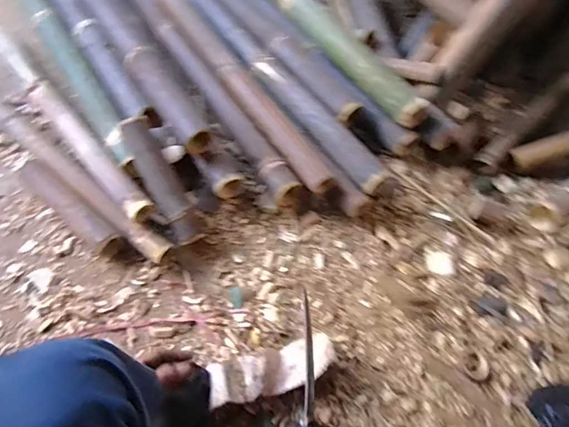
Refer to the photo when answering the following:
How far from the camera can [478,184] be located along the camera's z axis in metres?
0.992

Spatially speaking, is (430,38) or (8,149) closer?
(8,149)

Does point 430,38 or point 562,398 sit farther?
point 430,38

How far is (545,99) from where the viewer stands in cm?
114.6

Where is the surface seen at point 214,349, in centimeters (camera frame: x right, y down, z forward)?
(-11.9, 23.2, 73.2)

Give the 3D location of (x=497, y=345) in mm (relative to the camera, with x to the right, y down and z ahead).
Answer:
(371, 233, 797)

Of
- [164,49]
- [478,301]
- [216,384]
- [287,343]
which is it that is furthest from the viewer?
[164,49]

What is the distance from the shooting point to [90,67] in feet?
3.088

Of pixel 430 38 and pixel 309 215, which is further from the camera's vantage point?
pixel 430 38

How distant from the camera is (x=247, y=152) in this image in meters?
0.919

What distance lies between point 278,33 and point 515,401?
2.875 feet

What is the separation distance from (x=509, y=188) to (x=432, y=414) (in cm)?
51.6

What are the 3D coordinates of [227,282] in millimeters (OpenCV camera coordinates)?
(-107, 129, 803)

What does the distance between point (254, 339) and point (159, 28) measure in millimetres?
728

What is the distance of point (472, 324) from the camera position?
2.659 feet

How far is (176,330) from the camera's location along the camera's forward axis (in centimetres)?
73.9

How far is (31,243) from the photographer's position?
2.536ft

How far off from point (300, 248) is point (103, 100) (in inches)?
20.10

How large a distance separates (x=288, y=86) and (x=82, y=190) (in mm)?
471

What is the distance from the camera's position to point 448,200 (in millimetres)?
951

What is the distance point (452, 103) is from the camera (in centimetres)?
109.9

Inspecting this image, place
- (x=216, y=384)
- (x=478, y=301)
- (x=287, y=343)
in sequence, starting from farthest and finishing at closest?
(x=478, y=301), (x=287, y=343), (x=216, y=384)

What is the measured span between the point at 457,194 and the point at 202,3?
2.380 ft
